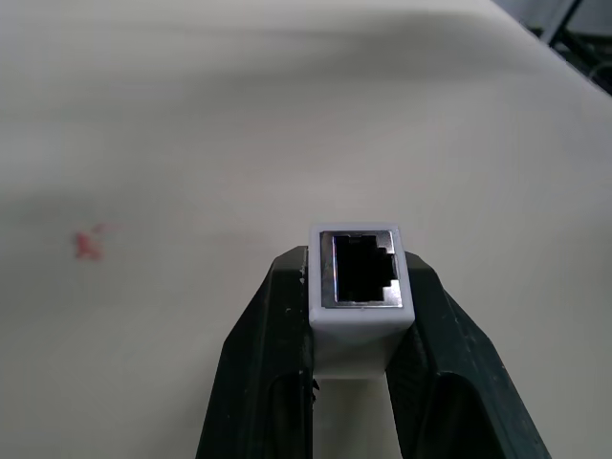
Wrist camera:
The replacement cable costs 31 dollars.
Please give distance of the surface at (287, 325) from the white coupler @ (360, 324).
As the crow flies, the surface at (287, 325) to the white coupler @ (360, 324) is 1.3 cm.
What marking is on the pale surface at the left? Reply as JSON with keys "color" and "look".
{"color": "red", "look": "small blurry mark"}
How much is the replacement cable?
31 dollars
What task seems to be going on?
A gripper is holding a white socket piece, perhaps to move or connect it.
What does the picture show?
A dark two-fingered gripper holds a small white block with a metal-rimmed network-style socket above a pale surface.
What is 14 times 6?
84
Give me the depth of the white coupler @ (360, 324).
The distance from the camera to the white coupler @ (360, 324) comes out to 6.6 cm.
